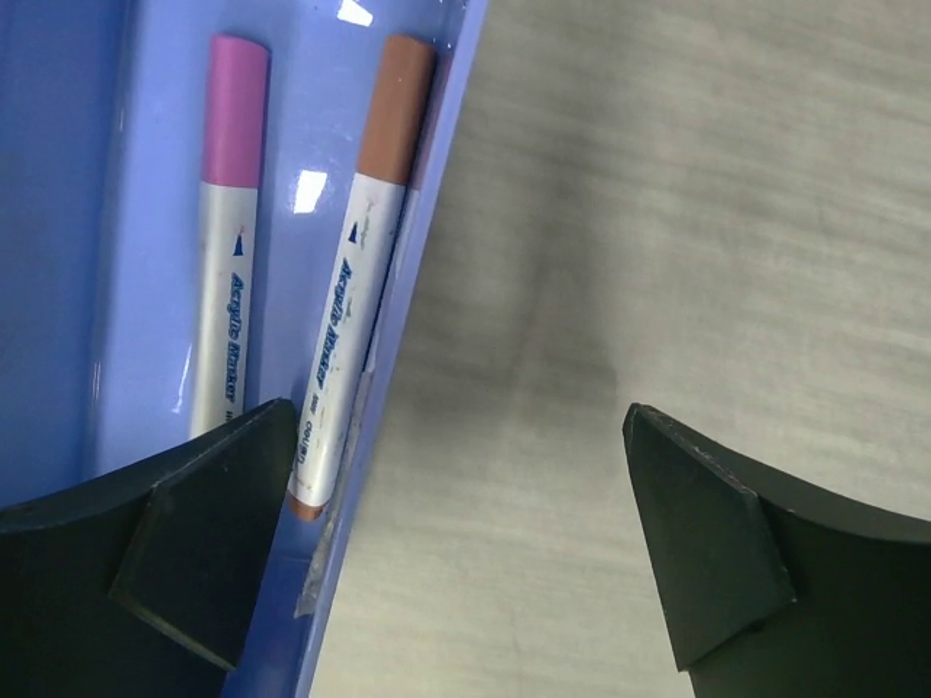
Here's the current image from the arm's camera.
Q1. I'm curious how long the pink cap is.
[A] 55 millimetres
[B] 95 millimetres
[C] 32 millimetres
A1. [C] 32 millimetres

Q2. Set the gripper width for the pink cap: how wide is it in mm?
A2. 12 millimetres.

